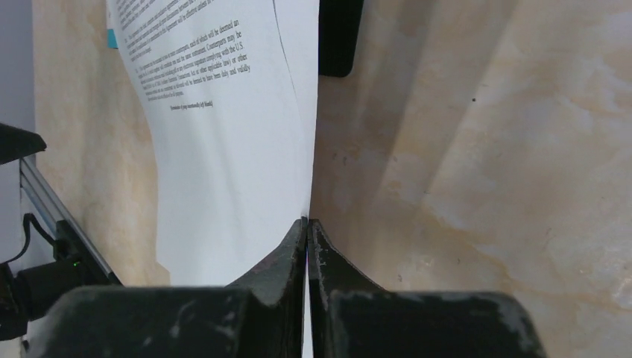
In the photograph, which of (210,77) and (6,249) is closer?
(210,77)

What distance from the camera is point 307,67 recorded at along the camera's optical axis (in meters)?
0.134

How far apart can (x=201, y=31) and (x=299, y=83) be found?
85mm

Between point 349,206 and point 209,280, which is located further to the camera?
point 209,280

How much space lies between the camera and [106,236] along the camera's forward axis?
15.21 inches

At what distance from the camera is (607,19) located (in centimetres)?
10.6

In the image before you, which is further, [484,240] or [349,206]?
[349,206]

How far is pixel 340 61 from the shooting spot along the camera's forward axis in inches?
6.47

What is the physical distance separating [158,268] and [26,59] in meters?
0.459

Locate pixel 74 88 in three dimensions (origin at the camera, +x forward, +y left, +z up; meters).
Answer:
(0.387, 0.293, 0.113)

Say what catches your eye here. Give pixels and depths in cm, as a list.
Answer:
- files (223,164): 21.4 cm

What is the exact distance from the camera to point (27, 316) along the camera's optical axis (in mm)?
356

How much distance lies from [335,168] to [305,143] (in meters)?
0.033

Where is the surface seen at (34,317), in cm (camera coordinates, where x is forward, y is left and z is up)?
(36.4, 32.2, -15.6)

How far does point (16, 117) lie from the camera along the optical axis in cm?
53.7

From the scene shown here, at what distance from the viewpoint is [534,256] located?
0.126 m

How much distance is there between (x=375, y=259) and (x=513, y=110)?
94 mm

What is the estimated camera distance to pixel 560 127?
0.116 m
